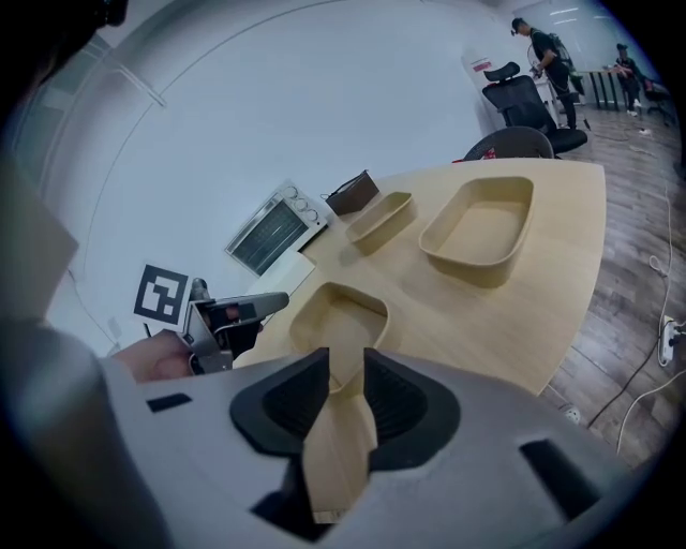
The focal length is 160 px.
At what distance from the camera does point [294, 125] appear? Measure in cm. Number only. 68.8
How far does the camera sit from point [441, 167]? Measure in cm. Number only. 40.6
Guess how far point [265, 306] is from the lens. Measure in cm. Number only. 19.6
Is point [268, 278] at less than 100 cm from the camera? yep
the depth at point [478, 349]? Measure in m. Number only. 0.113
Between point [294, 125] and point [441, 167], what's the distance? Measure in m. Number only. 0.791
